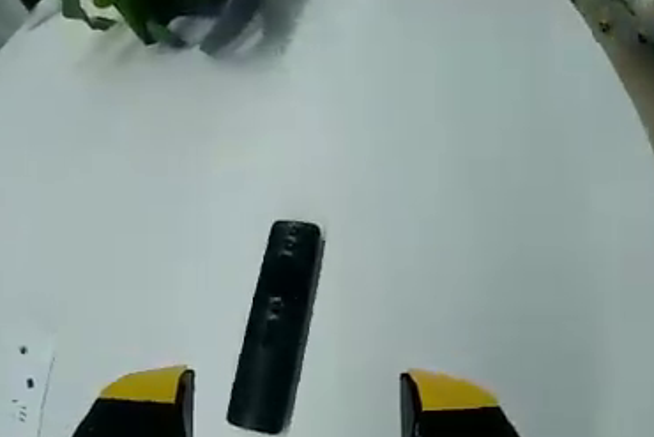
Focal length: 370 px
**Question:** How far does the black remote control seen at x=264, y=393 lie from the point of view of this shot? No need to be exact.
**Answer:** The camera is 21 centimeters from the black remote control seen at x=264, y=393.

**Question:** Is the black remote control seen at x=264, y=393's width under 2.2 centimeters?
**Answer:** no

